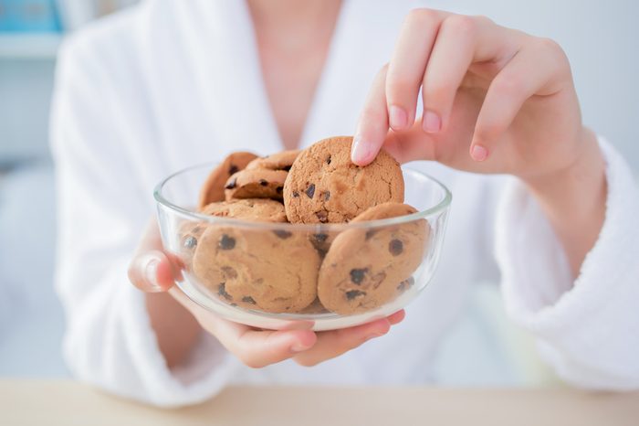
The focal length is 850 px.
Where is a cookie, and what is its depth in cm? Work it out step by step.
Pixel: (257, 268)
Edge pixels: (195, 254), (316, 280)
Apparent size = sqrt((316 - 195)**2 + (280 - 254)**2) = 124 px
Actual size ~ 6.0 cm
Distance from the camera = focal length * actual size / apparent size = 850 * 6.0 / 124 = 41.1 cm
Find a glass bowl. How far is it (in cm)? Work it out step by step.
Pixel: (301, 260)
Edge pixels: (170, 257), (435, 260)
Apparent size = sqrt((435 - 170)**2 + (260 - 257)**2) = 265 px
Actual size ~ 13.1 cm
Distance from the camera = focal length * actual size / apparent size = 850 * 13.1 / 265 = 42.0 cm
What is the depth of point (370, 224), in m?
0.395
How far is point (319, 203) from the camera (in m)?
0.445
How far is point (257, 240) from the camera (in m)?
0.401
